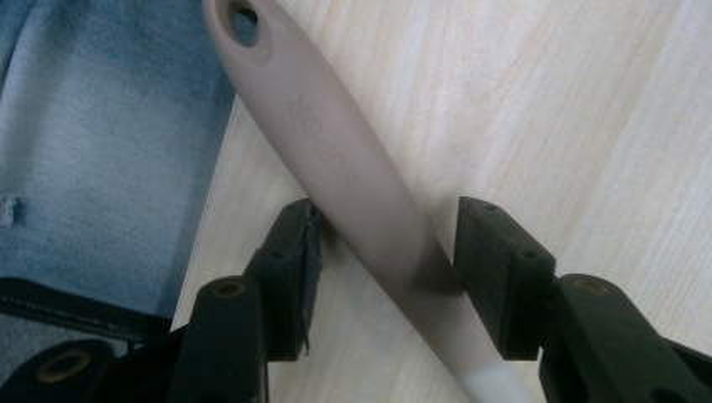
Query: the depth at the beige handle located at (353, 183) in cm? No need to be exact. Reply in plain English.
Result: The depth is 9 centimeters.
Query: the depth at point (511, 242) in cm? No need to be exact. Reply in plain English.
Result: The depth is 7 centimeters.
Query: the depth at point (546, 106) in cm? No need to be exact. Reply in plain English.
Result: The depth is 11 centimeters.
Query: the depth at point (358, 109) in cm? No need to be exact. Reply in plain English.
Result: The depth is 9 centimeters.
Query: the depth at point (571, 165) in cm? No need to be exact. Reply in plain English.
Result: The depth is 11 centimeters.
